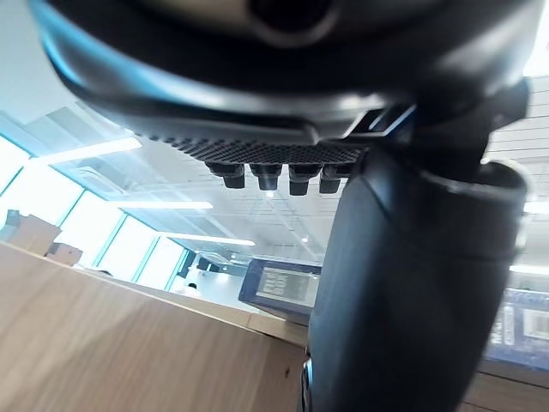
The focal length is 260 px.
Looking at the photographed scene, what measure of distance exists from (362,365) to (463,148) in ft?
0.16

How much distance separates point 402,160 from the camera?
5.3 centimetres

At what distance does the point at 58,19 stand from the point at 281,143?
4.1 centimetres

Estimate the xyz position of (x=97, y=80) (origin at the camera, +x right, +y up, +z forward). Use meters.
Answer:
(-0.033, 0.024, 0.044)

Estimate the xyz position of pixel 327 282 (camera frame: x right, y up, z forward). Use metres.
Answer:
(0.011, -0.017, 0.068)

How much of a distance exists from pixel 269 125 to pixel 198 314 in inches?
7.65

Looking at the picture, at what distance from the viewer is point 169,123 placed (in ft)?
0.17

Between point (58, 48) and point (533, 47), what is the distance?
0.08m

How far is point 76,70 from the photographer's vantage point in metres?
0.04

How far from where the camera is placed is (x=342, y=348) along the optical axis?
0.189 ft

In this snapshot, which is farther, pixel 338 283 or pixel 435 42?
pixel 338 283

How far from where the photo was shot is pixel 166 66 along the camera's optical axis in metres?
0.04

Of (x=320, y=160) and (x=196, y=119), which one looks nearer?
(x=196, y=119)

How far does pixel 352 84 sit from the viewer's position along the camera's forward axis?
4.3cm

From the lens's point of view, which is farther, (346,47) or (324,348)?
(324,348)

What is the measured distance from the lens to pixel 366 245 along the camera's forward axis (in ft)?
0.18

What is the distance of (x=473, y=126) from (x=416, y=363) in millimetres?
48

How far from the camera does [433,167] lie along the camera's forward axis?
5.0 centimetres

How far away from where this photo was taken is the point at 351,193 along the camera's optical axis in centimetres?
6.5

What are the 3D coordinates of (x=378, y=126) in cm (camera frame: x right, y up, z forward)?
(1.9, 1.9, 5.4)

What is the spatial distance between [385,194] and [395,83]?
21mm
